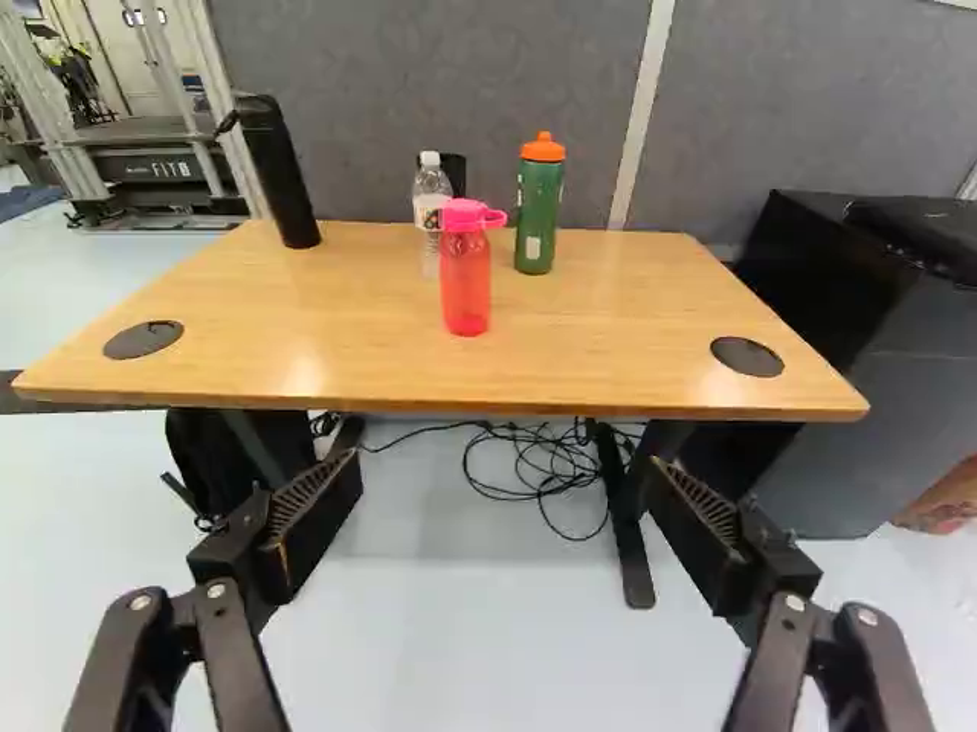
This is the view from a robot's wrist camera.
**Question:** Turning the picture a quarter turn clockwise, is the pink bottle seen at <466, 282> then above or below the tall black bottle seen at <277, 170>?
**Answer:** below

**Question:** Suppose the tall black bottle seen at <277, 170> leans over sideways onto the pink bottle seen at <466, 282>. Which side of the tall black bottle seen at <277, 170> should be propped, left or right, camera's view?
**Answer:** right

